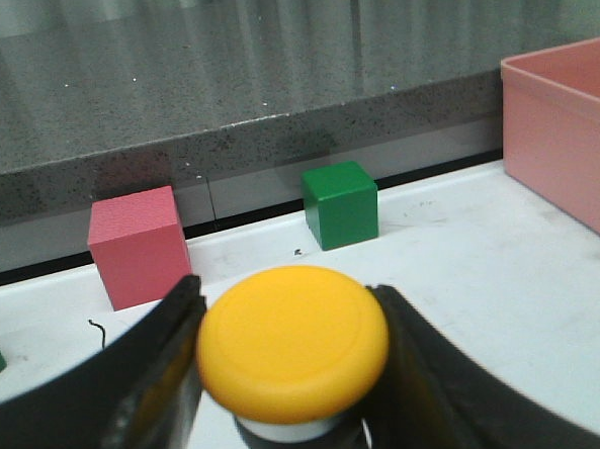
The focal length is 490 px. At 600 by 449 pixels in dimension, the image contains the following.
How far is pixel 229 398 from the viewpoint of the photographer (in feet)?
0.284

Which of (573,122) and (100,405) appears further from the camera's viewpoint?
(573,122)

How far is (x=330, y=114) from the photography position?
0.409m

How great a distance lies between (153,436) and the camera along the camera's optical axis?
78 millimetres

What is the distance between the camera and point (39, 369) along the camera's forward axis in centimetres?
32.1

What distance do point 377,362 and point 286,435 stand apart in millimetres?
20

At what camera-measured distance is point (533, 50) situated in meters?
0.466

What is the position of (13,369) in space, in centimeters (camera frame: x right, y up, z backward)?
(-18.4, -9.3, -32.3)

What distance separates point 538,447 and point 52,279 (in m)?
0.408

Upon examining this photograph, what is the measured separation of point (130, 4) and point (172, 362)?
0.970 metres

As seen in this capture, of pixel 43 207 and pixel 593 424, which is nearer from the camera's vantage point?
pixel 593 424

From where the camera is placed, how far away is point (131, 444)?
0.069 metres

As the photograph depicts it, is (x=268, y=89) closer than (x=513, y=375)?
No

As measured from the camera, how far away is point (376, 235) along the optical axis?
1.322 ft

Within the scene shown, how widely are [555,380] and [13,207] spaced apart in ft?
1.252

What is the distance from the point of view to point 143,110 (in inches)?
17.47

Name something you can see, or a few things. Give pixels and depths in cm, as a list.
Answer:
- push-button (292, 342): 9.2 cm

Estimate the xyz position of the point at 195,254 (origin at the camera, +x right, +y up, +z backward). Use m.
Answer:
(-0.087, -0.025, -0.412)
